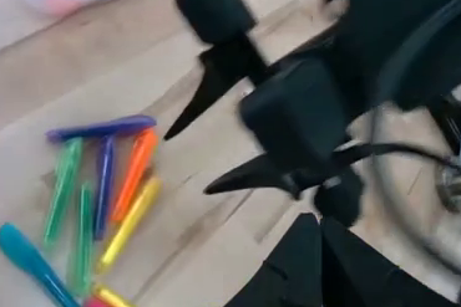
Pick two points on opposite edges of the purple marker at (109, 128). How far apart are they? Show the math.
Actual span ≈ 8.7 cm
Edge pixels: (48, 139), (155, 120)
Apparent span = sqrt((155 - 48)^2 + (139 - 120)^2) = 109 px
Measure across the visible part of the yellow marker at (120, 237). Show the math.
Actual span ≈ 8.9 cm
Edge pixels: (98, 272), (158, 179)
Apparent span = sqrt((158 - 98)^2 + (272 - 179)^2) = 111 px
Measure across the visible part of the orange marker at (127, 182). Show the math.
Actual span ≈ 8.7 cm
Edge pixels: (112, 220), (151, 129)
Apparent span = sqrt((151 - 112)^2 + (220 - 129)^2) = 99 px
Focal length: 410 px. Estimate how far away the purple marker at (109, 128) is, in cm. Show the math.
Distance = focal length * actual span / apparent span = 410 * 8.7 / 109 = 32.7 cm
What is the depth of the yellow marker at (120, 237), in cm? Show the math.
Distance = focal length * actual span / apparent span = 410 * 8.9 / 111 = 32.9 cm
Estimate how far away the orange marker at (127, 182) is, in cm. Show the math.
Distance = focal length * actual span / apparent span = 410 * 8.7 / 99 = 36.0 cm
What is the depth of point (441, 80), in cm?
16.7
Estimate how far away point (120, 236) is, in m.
0.32
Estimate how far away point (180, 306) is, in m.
0.35
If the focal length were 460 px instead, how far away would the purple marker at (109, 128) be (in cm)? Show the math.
Distance = focal length * actual span / apparent span = 460 * 8.7 / 109 = 36.7 cm
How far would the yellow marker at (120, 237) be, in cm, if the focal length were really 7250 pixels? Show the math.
Distance = focal length * actual span / apparent span = 7250 * 8.9 / 111 = 581.3 cm
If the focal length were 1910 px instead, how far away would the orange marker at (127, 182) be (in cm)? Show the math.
Distance = focal length * actual span / apparent span = 1910 * 8.7 / 99 = 167.8 cm
